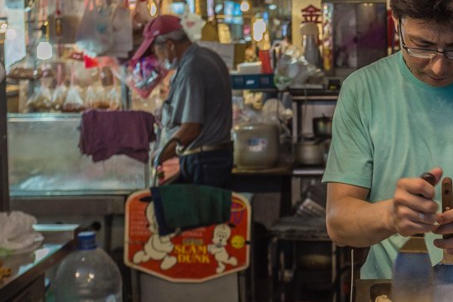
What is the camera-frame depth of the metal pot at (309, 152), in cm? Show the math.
Edges: (295, 152), (324, 152)
Physical size across the line of sight ≈ 20.9 cm
Size in the image = 324 − 295 = 29 px
Focal length ≈ 810 px
Distance = focal length × physical size ÷ size in the image = 810 × 20.9 ÷ 29 = 583.8 cm
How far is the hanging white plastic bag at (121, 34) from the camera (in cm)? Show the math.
Edges: (125, 6), (119, 58)
Physical size across the line of sight ≈ 38.5 cm
Size in the image = √((125 − 119)² + (58 − 6)²) = 52 px
Distance = focal length × physical size ÷ size in the image = 810 × 38.5 ÷ 52 = 599.7 cm
